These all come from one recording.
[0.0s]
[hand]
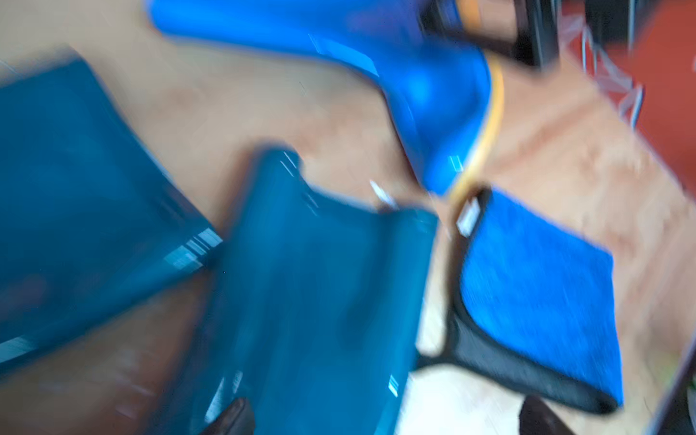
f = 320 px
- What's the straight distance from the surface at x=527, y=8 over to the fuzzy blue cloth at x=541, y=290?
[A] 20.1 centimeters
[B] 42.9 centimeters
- A
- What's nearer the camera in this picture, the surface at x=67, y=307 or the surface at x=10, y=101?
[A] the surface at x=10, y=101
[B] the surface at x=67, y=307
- B
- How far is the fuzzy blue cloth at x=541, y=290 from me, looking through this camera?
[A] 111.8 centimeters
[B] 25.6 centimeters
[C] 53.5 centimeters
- B
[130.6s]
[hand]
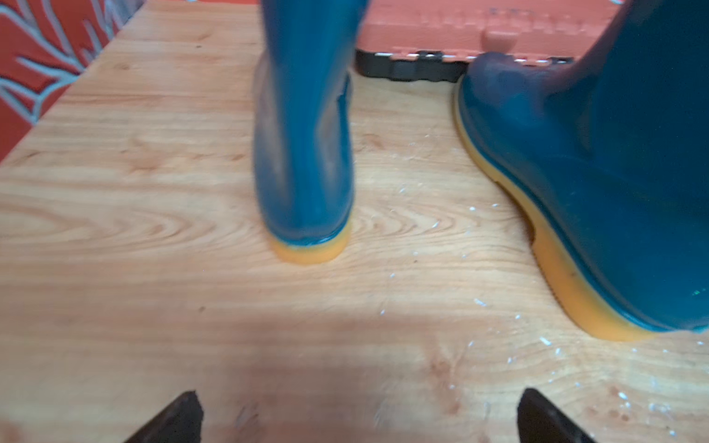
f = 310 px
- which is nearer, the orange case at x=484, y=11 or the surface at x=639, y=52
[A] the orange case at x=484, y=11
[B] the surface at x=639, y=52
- B
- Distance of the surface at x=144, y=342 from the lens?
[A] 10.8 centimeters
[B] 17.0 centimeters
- B
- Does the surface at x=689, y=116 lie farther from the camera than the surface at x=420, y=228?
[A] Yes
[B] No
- B
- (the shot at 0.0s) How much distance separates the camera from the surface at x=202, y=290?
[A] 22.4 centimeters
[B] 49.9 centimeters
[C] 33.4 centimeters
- A
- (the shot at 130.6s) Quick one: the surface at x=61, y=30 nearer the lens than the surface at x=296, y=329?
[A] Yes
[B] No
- B
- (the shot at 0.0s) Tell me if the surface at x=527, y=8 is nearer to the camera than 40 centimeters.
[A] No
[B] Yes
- B
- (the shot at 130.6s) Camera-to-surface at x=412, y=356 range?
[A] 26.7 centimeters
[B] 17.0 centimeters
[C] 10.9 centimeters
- B
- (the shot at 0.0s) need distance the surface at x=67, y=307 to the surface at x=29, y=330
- 1.7 centimeters
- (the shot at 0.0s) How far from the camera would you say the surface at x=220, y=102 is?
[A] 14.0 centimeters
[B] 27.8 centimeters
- B
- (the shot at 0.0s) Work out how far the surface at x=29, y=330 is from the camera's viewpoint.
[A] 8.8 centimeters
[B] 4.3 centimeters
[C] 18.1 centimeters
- C
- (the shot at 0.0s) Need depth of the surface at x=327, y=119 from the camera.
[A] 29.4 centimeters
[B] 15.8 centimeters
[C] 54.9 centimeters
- A
